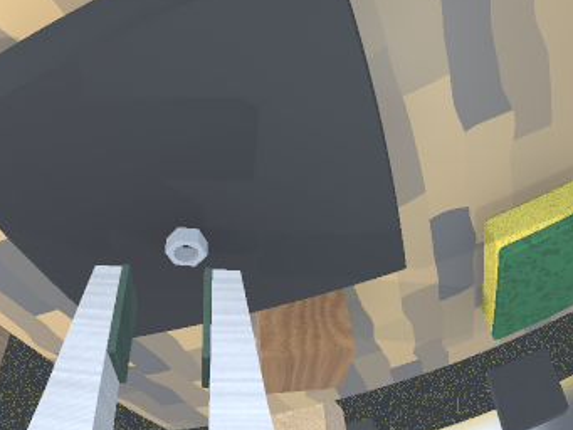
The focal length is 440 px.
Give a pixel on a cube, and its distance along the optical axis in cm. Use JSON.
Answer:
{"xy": [304, 343], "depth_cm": 20.0}

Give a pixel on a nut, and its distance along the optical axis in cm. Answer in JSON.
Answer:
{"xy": [185, 252], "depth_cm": 11.7}

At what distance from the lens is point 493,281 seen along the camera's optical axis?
0.229m

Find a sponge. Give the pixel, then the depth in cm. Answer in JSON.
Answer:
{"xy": [538, 257], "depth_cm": 20.4}

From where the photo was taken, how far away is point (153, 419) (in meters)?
0.360

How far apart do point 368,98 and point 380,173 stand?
2.2cm

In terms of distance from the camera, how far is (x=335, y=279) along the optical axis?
0.448ft

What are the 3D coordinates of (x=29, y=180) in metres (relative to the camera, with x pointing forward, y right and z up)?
(0.095, -0.063, 0.008)

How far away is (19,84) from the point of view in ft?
0.255

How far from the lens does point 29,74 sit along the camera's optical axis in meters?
0.078

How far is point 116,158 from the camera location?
0.311 ft

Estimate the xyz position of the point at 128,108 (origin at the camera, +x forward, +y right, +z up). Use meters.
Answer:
(0.086, -0.033, 0.022)

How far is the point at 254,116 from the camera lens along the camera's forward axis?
9.2 cm

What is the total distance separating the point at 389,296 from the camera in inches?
9.89

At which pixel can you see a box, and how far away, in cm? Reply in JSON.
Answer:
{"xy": [190, 133], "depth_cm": 9.3}
